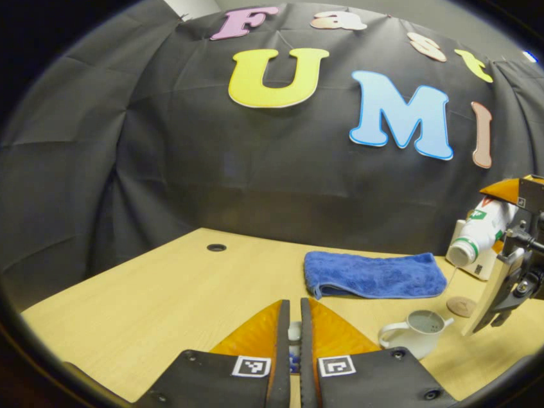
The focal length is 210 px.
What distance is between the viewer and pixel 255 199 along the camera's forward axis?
72.2cm

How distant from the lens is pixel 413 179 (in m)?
0.582

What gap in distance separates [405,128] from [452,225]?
1.494ft

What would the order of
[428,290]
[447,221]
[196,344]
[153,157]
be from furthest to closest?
1. [153,157]
2. [447,221]
3. [428,290]
4. [196,344]

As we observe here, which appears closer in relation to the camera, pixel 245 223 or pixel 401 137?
pixel 401 137

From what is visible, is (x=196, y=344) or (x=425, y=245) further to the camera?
(x=425, y=245)

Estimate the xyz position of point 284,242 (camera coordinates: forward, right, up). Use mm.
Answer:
(733, 42, -157)

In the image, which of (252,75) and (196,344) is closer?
(196,344)

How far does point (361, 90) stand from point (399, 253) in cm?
68.8

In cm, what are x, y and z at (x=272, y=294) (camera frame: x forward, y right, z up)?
(37.9, -0.4, -20.4)

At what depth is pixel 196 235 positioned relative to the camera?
726 millimetres

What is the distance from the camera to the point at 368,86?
22.42 inches

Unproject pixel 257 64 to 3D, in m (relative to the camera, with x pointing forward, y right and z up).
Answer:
(0.621, -0.077, 0.605)

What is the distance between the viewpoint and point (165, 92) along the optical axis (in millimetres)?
634

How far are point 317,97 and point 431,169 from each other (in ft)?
1.604

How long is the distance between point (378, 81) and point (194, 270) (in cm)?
89.7

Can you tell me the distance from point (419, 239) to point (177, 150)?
38.29 inches

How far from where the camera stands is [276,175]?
2.261 ft

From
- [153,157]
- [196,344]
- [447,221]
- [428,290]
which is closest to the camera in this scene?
[196,344]

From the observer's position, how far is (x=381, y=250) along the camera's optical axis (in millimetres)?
653

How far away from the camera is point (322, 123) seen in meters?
0.630

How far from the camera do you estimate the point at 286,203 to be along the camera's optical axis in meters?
0.702

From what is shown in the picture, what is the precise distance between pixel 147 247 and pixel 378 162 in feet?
3.297
